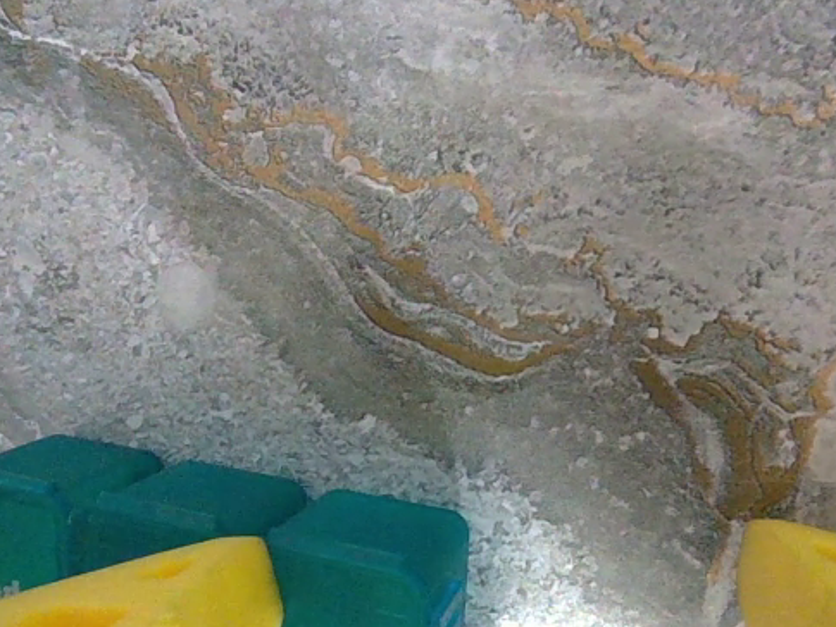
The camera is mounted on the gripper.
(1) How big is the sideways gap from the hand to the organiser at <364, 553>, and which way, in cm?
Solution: left by 1.9
